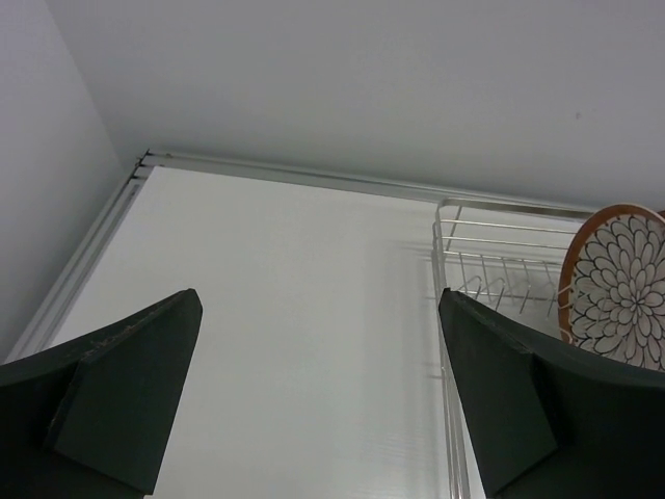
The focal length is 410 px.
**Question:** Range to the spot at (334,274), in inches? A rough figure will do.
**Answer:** ~22 in

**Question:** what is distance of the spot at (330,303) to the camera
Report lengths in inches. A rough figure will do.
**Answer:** ~21 in

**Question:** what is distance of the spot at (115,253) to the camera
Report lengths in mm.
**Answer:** ~563 mm

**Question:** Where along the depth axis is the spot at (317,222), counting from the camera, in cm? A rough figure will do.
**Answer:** ~62 cm

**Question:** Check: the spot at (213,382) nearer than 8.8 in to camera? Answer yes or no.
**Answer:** no

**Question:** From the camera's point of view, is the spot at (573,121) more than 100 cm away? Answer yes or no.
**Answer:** no

